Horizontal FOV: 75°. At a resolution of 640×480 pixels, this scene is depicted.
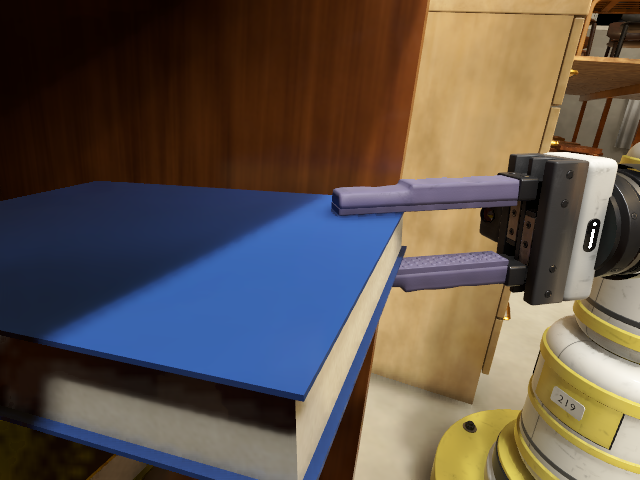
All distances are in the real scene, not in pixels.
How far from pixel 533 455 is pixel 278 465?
25.38 inches

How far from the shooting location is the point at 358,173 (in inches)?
12.35

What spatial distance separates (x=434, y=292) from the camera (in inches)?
34.68

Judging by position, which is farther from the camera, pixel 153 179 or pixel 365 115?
pixel 153 179

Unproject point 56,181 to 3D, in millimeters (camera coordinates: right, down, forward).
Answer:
(-278, -62, 439)

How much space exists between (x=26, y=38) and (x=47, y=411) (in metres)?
0.43

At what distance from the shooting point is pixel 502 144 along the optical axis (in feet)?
2.48

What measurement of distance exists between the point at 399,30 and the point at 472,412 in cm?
84.9

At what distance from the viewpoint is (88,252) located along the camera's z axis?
15.9cm

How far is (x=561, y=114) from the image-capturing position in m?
7.26

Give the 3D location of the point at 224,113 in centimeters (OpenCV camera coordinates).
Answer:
(-7.9, -10.4, 34.2)

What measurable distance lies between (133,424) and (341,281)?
69 mm

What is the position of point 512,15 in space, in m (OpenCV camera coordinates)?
(0.323, -0.377, 0.698)

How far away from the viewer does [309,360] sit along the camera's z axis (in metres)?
0.09

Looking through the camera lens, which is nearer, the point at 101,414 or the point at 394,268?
the point at 101,414

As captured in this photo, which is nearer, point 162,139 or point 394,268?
point 394,268

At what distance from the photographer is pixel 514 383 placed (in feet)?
3.30

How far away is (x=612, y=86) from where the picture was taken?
379.3cm

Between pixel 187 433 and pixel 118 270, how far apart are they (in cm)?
6.7

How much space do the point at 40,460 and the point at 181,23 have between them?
12.24 inches

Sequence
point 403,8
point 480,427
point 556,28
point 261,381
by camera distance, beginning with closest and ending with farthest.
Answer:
point 261,381
point 403,8
point 556,28
point 480,427

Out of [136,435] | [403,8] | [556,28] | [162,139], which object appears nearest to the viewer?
[136,435]

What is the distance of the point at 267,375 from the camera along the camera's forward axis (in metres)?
0.09
